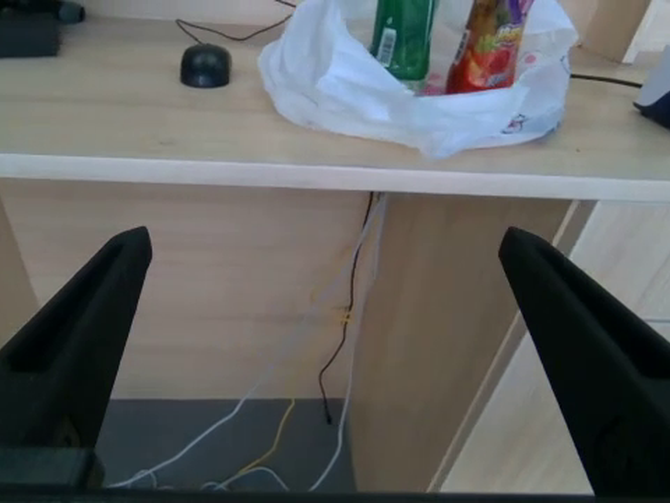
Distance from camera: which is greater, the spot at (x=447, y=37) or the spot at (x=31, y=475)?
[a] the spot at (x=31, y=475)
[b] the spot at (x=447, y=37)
[b] the spot at (x=447, y=37)
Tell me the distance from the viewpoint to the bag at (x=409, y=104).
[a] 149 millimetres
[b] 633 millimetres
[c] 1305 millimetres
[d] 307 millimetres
[d] 307 millimetres
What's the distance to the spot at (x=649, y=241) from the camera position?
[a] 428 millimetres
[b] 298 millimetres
[a] 428 millimetres
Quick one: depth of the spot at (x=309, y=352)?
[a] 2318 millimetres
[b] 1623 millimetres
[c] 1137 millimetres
[c] 1137 millimetres
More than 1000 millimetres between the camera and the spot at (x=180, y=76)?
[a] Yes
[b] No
[b] No
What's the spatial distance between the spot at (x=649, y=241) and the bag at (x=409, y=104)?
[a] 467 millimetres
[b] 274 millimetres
[b] 274 millimetres
